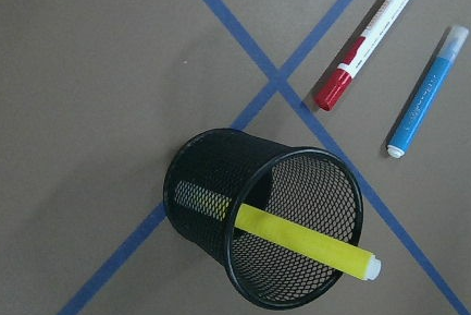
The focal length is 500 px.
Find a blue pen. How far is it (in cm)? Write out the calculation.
Pixel: (428, 92)
Edge pixels: (392, 156), (462, 26)
Apparent size = √((462 - 392)² + (156 - 26)²) = 148 px
Physical size ≈ 13.6 cm
Distance = focal length × physical size / apparent size = 500 × 13.6 / 148 = 45.9 cm
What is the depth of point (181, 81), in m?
0.32
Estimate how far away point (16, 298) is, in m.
0.29
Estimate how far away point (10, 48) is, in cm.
26.9
